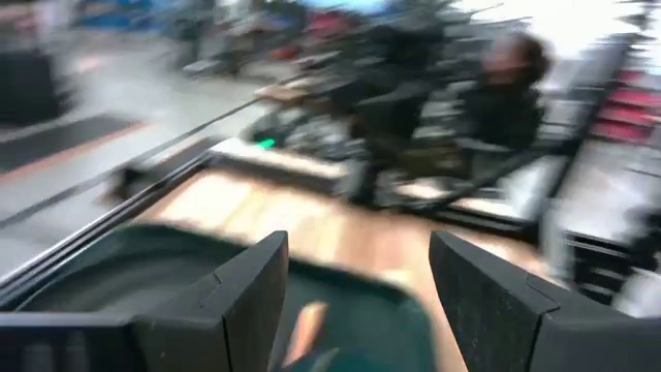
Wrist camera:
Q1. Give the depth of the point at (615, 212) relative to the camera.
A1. It's roughly 315 cm from the lens.

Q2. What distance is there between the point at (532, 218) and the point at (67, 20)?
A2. Roughly 477 cm.

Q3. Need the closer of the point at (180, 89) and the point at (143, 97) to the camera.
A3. The point at (143, 97).

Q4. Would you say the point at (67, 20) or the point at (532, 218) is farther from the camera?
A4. The farther one is the point at (67, 20).

